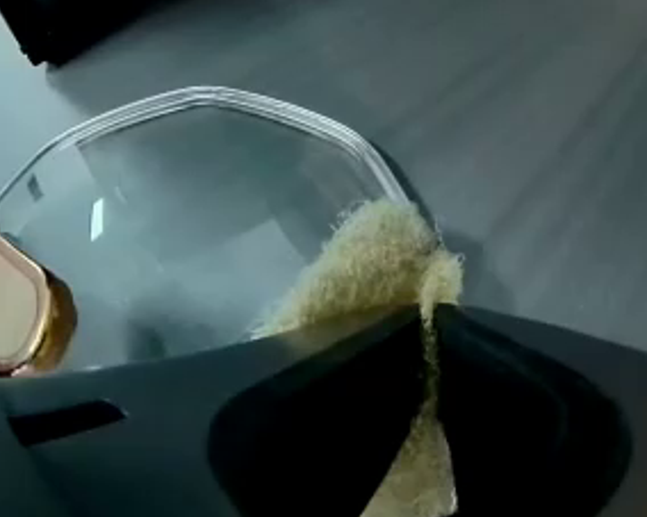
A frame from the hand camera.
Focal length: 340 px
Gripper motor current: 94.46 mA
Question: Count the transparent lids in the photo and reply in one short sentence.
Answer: There is one transparent lid.

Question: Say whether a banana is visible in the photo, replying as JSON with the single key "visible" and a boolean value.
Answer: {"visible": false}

Question: Which sits closer to the camera, the point at (543, 115) or the point at (160, 115), in this frame?
Answer: the point at (543, 115)

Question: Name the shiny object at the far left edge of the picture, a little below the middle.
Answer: It is a copper-coloured knob.

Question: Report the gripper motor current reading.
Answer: 94.46 mA

Question: Which of the point at (320, 285) and the lid seen at (187, 197) is at the front, depth-wise?
Answer: the point at (320, 285)

